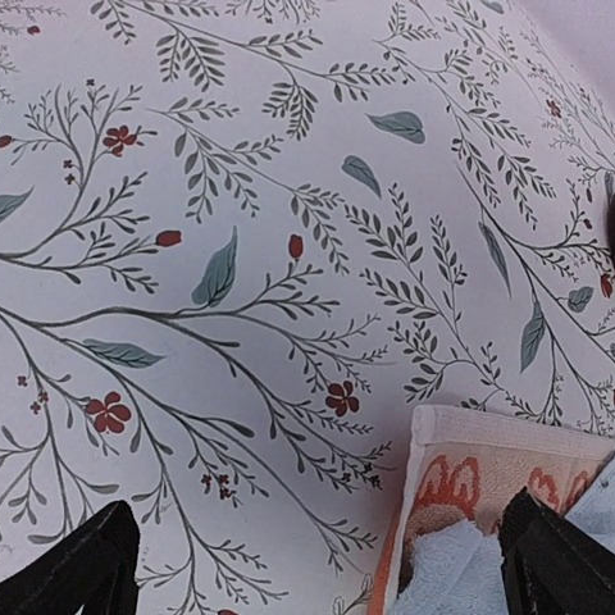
After exchanging the two side halves of this picture, would the left half contain the part of the plain pale blue soft towel at <456, 560>?

Yes

Suppose the plain pale blue soft towel at <456, 560> gets flicked horizontally so it leaves the picture as soon as possible. Does it go right or left?

Right

